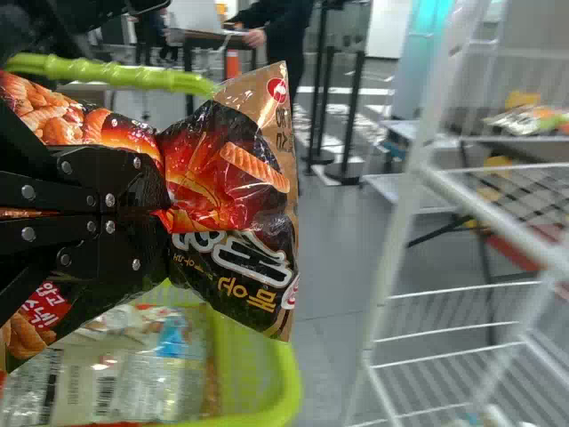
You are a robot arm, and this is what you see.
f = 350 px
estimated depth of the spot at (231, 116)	18 cm
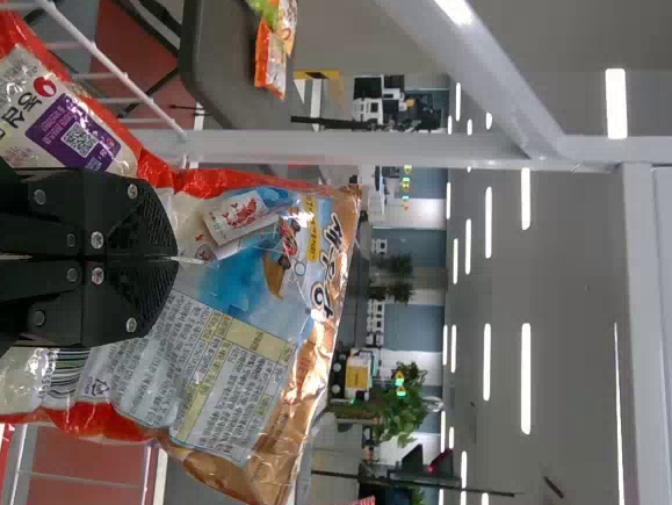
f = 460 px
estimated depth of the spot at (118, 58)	173 cm
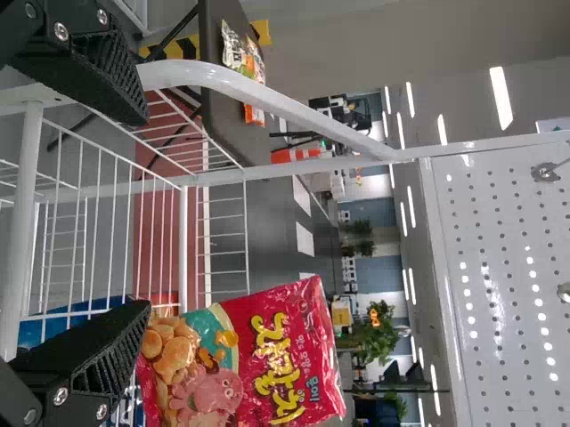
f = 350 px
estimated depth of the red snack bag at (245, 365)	40 cm
